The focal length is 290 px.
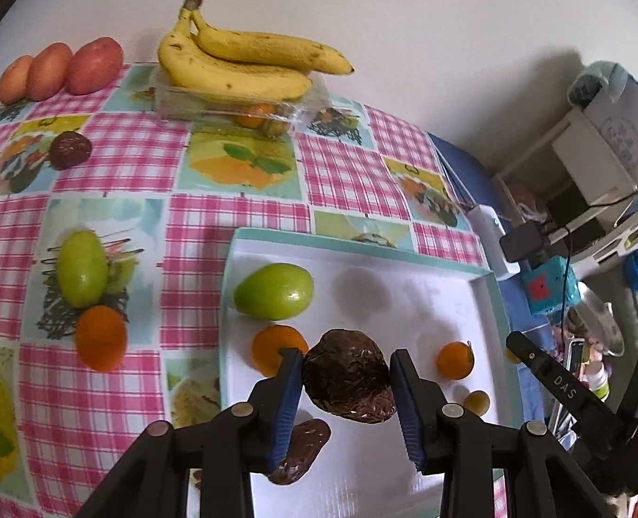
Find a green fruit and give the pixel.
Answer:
(81,274)

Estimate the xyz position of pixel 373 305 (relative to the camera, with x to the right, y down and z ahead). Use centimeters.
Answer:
(4.6, 4.0, 23.8)

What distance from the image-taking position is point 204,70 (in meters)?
0.203

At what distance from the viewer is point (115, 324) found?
133 millimetres

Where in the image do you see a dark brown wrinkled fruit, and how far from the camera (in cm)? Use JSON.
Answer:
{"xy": [348, 380], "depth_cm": 9.8}

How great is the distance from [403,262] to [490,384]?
171 mm

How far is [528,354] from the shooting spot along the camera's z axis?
17.3cm

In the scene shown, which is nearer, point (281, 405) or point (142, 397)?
point (281, 405)

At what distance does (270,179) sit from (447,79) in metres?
0.364

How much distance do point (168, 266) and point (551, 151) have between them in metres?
0.774

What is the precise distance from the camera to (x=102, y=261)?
14.6cm

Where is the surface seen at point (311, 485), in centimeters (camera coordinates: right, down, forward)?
(-0.9, 15.2, 14.9)

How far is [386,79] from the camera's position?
1.243 ft

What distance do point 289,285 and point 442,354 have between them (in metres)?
0.153

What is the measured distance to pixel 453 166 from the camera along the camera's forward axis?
45.3cm

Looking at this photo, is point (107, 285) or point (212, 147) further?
point (212, 147)

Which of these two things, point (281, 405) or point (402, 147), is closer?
point (281, 405)

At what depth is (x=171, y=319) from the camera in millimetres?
173

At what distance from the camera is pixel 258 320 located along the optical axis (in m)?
0.194
